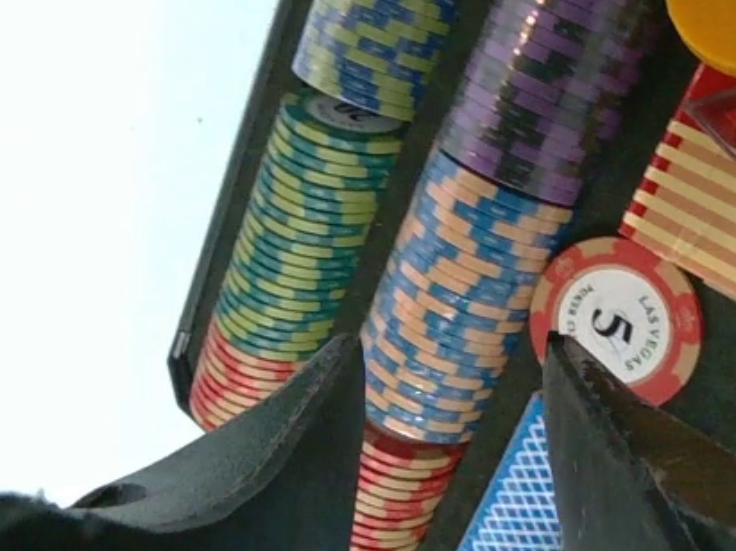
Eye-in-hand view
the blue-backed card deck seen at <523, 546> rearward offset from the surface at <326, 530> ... 3.0 in
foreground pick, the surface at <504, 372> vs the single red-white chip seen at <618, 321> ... the single red-white chip seen at <618, 321>
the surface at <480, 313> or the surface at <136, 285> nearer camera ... the surface at <480, 313>
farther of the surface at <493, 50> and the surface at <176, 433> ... the surface at <176, 433>
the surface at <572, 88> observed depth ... 6.1 in
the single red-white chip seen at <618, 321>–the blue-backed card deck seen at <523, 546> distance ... 2.3 in
